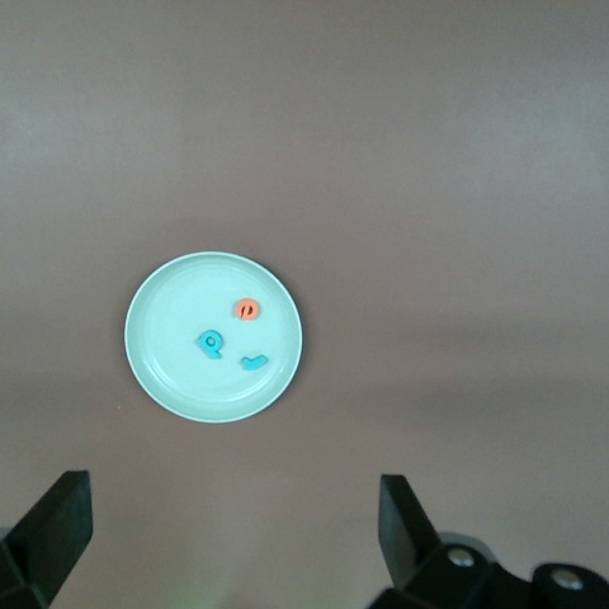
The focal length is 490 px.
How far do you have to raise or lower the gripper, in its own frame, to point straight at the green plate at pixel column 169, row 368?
6.1 cm down.
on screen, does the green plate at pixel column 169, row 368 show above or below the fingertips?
Above.
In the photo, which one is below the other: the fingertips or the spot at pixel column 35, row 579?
The spot at pixel column 35, row 579.
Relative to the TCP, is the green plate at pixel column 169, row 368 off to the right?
nope
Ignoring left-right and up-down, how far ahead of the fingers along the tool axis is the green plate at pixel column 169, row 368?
Roughly 41.0 cm.
